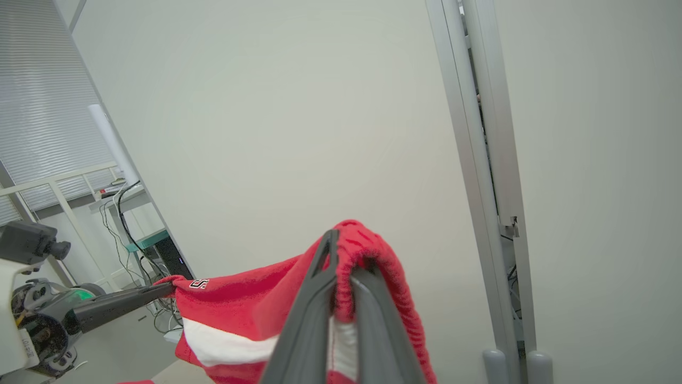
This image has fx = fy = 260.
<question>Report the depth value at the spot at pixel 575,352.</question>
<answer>0.376 m</answer>
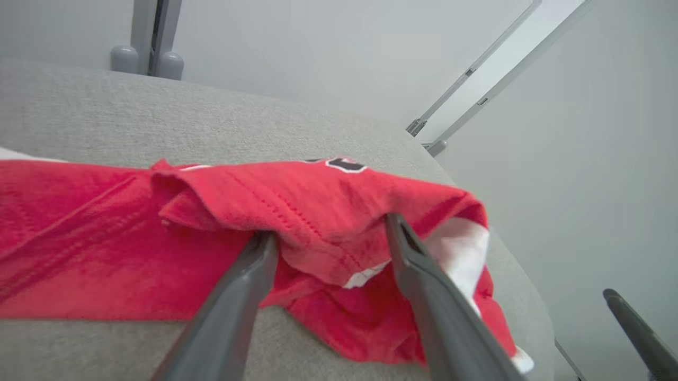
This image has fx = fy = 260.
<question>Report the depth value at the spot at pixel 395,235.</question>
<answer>0.091 m</answer>
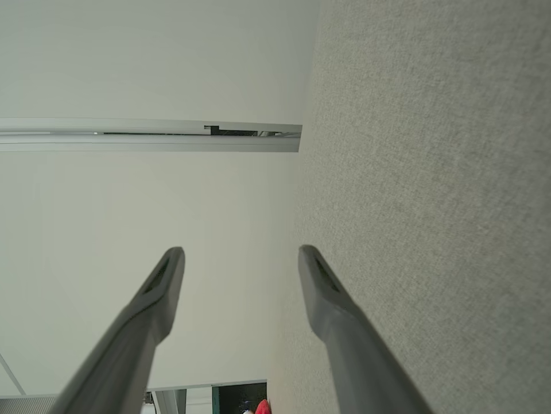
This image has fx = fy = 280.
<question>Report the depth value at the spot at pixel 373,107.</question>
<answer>0.209 m</answer>
